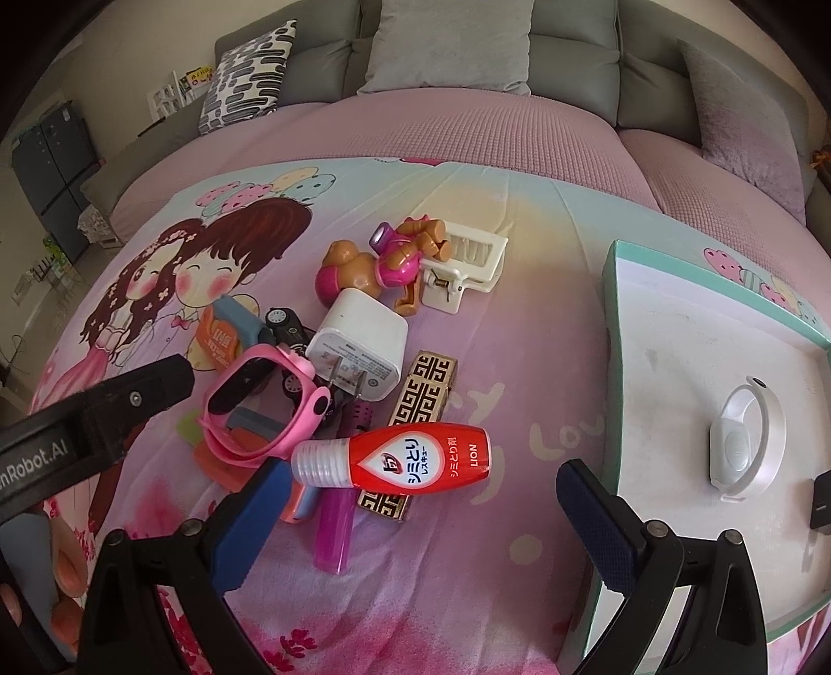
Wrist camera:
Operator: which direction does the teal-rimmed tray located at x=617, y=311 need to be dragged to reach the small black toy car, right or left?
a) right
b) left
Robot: b
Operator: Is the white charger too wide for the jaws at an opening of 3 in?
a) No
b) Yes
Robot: a
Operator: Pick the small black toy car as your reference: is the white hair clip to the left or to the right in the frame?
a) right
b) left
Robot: a
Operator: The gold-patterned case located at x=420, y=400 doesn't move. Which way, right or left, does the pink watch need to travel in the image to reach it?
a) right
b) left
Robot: a
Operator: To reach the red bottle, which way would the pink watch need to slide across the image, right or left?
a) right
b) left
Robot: a
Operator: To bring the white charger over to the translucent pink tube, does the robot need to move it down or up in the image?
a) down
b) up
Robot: a
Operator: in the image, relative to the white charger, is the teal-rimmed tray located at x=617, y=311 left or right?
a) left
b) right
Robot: b
